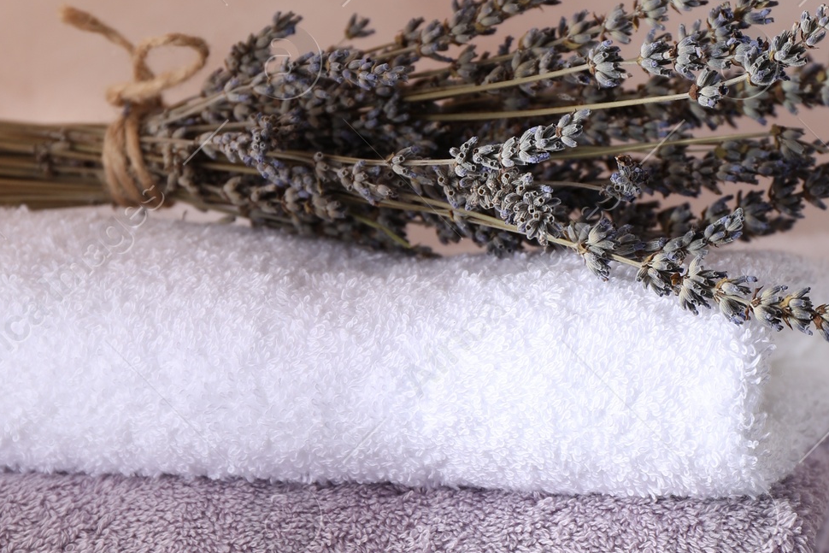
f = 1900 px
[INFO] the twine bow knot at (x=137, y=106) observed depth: 46.7 cm
